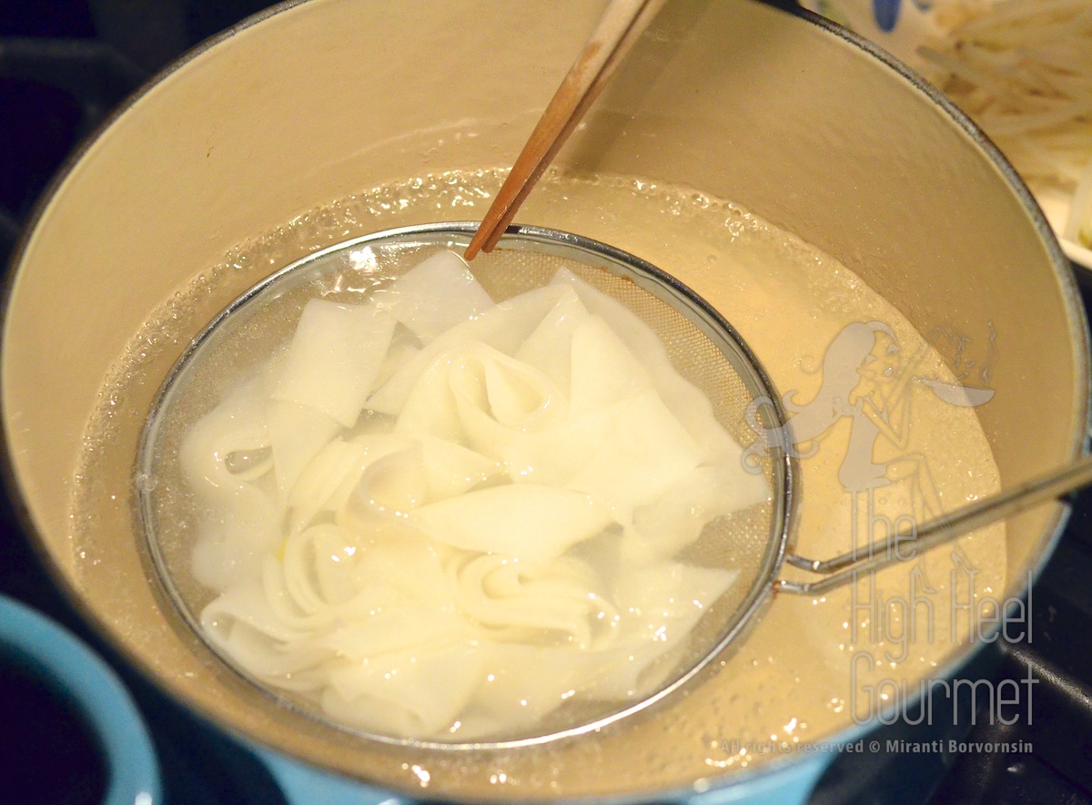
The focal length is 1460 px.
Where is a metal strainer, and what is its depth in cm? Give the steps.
Position in the image: (503, 282)
Opposite edges: (182, 361), (949, 531)
Apparent size = √((949 − 182)² + (531 − 361)²) = 786 px
Physical size ≈ 21.5 cm
Depth = focal length × physical size ÷ apparent size = 1460 × 21.5 ÷ 786 = 39.9 cm
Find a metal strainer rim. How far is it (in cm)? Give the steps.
Position in the image: (561, 249)
Opposite edges: (141, 434), (796, 462)
Apparent size = √((796 − 141)² + (462 − 434)²) = 656 px
Physical size ≈ 18.0 cm
Depth = focal length × physical size ÷ apparent size = 1460 × 18.0 ÷ 656 = 40.1 cm
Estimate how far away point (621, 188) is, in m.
0.45
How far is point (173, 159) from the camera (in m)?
0.40
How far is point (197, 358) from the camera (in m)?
0.40
